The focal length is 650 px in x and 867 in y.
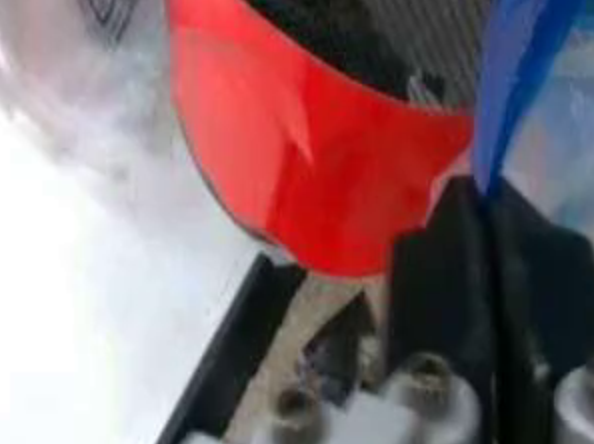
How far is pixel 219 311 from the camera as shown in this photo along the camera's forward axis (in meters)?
0.53

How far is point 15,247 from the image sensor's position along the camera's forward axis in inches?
16.84

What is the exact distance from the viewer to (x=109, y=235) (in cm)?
46.3

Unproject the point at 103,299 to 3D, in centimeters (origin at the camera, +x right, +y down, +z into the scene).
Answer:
(-12.6, 3.9, 46.9)

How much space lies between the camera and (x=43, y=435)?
462 millimetres

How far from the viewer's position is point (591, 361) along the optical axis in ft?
0.28

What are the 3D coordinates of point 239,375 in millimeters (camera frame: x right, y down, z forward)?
(-43, 93, 545)

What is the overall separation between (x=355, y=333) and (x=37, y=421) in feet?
0.72

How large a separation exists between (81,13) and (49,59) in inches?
1.24

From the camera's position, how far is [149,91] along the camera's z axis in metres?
0.41

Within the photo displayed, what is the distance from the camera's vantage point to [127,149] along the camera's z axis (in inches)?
15.80

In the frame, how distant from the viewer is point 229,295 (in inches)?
20.94

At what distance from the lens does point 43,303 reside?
0.45 m

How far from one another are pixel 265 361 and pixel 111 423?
123mm

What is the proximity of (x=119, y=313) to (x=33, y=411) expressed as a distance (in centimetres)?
6.8

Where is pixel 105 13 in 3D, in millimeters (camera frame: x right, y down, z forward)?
(-107, -90, 399)
